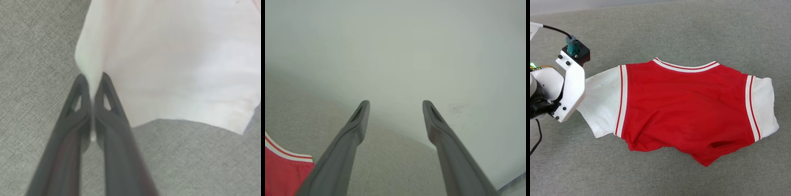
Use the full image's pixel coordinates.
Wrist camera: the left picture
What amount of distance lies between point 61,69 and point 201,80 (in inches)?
3.57

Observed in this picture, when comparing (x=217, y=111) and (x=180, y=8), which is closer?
(x=180, y=8)

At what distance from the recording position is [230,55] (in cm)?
14.7

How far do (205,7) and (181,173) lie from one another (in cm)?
11.5

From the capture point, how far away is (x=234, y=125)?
16.6 centimetres

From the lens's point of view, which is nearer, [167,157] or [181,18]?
[181,18]

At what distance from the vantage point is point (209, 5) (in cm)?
13.6

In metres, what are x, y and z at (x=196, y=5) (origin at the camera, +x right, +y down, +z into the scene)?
(0.039, -0.054, 0.136)

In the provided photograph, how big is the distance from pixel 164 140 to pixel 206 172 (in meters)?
0.04

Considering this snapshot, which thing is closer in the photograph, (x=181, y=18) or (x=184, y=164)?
(x=181, y=18)

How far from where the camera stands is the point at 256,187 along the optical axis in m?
0.19

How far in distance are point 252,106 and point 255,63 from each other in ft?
0.10

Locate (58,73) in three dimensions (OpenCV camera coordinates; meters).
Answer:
(-0.048, -0.016, 0.152)

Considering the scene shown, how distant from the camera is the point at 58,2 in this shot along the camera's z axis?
13.7 cm

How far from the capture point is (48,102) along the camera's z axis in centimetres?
15.9

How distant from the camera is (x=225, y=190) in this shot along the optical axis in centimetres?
18.7

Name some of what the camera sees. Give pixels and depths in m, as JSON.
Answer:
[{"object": "sleeve", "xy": [181, 31], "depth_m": 0.140}]

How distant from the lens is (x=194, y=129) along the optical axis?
0.547 feet
